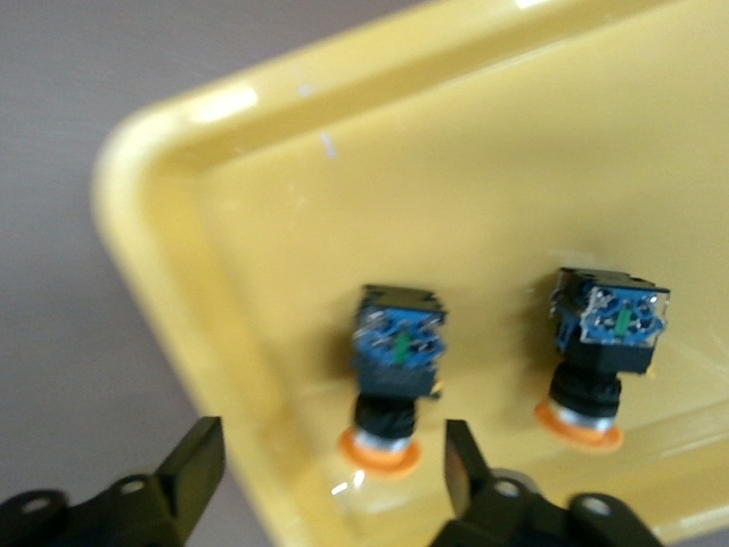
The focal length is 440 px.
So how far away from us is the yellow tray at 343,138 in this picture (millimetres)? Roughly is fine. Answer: The yellow tray at 343,138 sits about 181 mm away.
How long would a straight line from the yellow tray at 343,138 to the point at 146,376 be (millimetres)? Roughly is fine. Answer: Roughly 145 mm.
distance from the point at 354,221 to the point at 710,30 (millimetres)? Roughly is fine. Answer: Estimated: 161 mm.
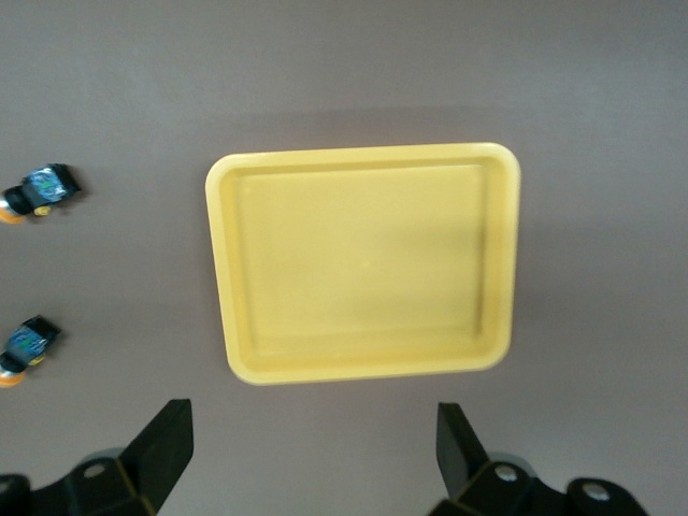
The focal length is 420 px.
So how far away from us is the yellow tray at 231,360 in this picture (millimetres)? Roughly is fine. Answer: The yellow tray at 231,360 sits about 483 mm away.
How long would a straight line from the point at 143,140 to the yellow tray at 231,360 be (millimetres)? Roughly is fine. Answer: Roughly 263 mm.
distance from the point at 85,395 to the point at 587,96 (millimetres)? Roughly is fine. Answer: Estimated: 689 mm.
